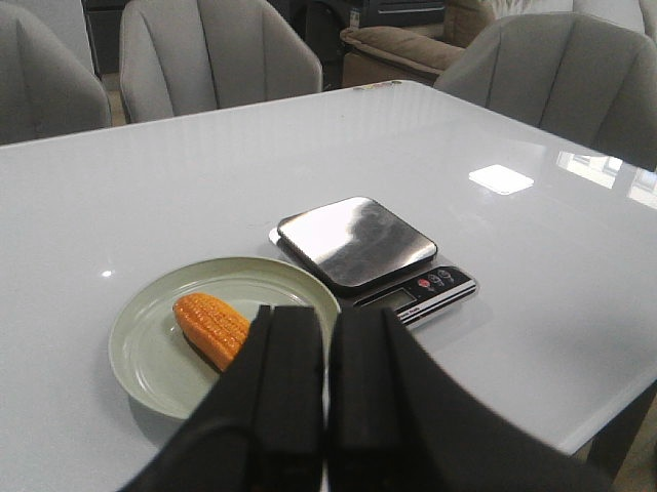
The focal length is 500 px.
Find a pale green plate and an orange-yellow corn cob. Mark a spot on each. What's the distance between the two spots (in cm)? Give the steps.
Pale green plate: pixel (160, 371), depth ≈ 41.4 cm
Orange-yellow corn cob: pixel (210, 323), depth ≈ 41.6 cm
Offset across the image ≈ 5.6 cm
Depth offset = 41.6 − 41.4 = 0.2 cm
Distance = √(offset across the image² + depth offset²) = √(5.6² + 0.2²) = 5.6 cm
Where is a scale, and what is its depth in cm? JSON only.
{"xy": [373, 260], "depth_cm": 51.3}
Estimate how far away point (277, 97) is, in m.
1.266
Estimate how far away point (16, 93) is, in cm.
98.2
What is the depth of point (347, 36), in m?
1.953
